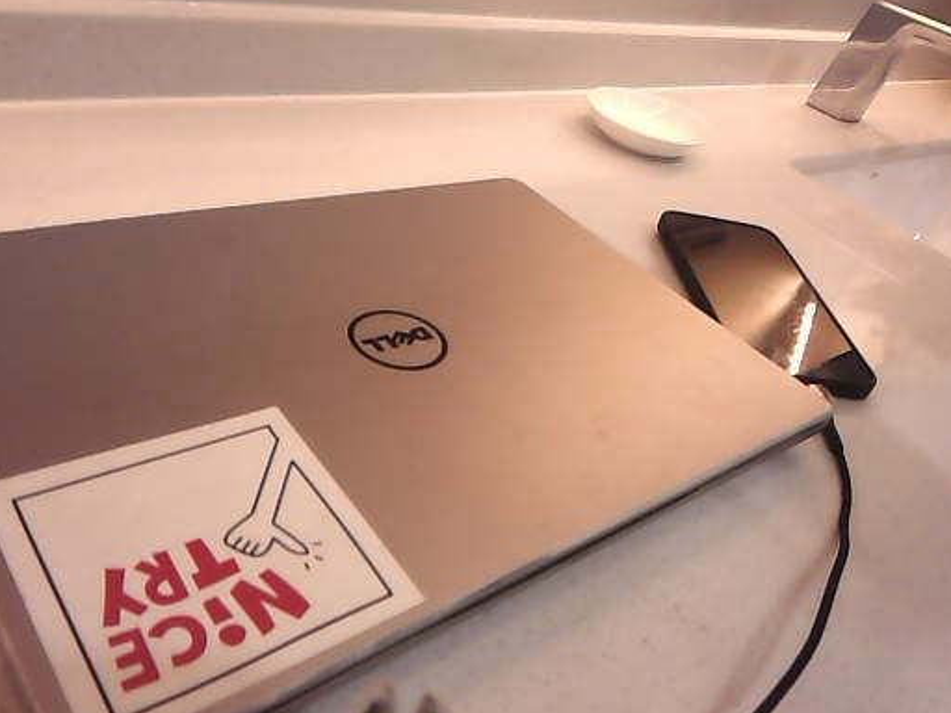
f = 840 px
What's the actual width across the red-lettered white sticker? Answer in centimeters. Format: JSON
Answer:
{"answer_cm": 8.9}
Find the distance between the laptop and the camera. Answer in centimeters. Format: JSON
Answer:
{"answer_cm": 26.9}
